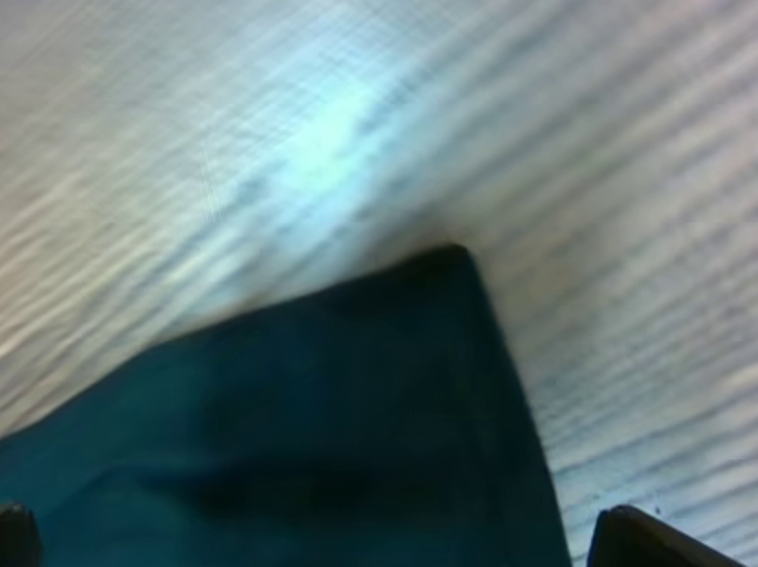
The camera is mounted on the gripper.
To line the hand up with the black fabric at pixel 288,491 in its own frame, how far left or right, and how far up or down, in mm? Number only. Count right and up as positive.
-9, -62
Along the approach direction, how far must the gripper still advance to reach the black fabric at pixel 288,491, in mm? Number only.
82
